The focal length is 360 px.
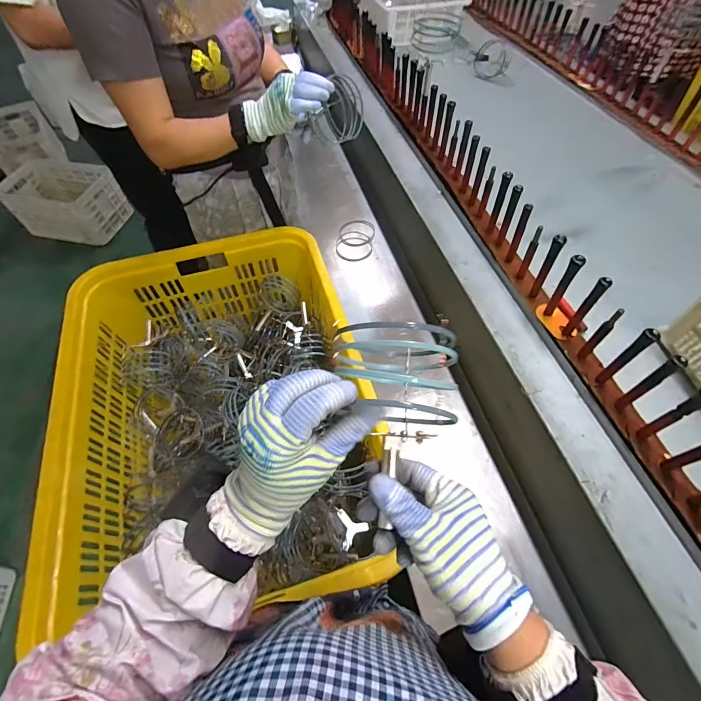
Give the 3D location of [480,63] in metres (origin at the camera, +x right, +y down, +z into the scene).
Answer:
(0.481, -1.062, 1.338)

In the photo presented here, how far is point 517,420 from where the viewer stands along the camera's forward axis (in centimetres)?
67.5

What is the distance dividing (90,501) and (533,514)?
2.689ft

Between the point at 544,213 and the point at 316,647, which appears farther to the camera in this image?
the point at 544,213

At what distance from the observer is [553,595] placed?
1.989ft

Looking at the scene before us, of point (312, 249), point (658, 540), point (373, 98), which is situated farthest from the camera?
point (373, 98)

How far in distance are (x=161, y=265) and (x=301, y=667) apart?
94.1 cm

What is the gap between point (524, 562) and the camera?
0.647 metres

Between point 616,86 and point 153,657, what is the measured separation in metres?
1.636

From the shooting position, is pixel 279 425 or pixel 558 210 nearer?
pixel 279 425

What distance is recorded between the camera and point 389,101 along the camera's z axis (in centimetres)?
118.1

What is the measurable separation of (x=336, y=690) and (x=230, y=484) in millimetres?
166

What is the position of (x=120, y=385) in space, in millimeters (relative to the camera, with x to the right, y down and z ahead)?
(-556, 85, 885)

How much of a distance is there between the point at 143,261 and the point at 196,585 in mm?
851

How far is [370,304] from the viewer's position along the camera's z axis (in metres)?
1.008

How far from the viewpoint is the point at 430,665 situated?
0.276m

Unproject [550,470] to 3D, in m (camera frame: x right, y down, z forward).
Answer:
(0.343, 0.205, 0.624)

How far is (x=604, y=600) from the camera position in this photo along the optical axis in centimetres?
55.5

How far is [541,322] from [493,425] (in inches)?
8.87

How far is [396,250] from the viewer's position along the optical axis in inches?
42.09

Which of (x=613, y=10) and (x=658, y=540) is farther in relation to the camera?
(x=613, y=10)

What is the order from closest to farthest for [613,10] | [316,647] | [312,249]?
[316,647] < [312,249] < [613,10]

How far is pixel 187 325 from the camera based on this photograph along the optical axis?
1.013 metres
